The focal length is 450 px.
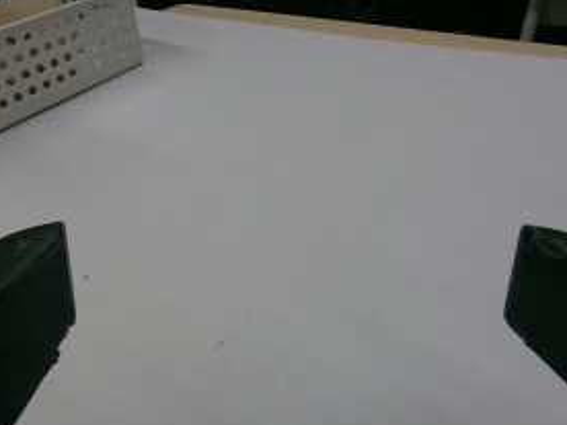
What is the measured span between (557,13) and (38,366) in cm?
178.5

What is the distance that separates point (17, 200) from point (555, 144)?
37.5cm

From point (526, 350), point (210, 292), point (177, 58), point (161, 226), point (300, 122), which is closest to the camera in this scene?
point (526, 350)

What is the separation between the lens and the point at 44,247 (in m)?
0.07

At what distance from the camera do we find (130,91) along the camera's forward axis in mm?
437

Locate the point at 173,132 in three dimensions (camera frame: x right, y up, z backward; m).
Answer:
(-0.092, 0.067, -0.364)

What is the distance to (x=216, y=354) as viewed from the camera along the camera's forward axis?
20.5 centimetres

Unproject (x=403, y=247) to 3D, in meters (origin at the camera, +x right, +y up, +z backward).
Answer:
(0.065, -0.019, -0.249)

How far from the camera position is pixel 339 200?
28.4 cm

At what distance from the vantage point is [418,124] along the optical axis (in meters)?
0.34

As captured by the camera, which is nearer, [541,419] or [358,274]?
[541,419]

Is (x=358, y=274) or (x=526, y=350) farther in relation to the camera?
(x=358, y=274)

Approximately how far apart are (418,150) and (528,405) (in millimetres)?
180

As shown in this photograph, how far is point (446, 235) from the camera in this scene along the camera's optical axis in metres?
0.25

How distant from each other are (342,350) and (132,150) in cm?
23.3

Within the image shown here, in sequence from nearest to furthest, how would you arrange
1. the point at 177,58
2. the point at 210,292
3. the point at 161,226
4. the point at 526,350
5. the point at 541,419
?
1. the point at 541,419
2. the point at 526,350
3. the point at 210,292
4. the point at 161,226
5. the point at 177,58

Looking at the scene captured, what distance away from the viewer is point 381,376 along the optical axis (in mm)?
193

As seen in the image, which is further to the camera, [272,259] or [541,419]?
[272,259]

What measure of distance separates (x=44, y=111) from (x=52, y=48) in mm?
61

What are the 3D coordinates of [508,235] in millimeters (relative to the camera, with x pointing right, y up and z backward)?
(121, -12, -251)

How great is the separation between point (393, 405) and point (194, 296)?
108 mm

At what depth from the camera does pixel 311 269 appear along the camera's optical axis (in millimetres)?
241

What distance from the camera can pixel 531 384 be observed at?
187 millimetres
